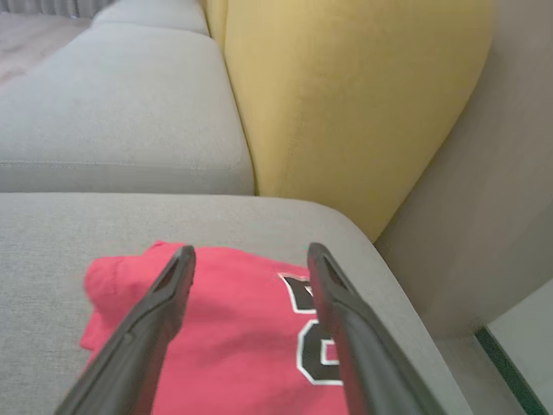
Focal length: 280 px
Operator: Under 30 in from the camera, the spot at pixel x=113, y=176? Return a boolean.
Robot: True
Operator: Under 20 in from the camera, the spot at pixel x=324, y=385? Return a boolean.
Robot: True
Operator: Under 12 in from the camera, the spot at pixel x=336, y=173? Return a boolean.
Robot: False
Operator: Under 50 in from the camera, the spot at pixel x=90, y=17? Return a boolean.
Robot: False
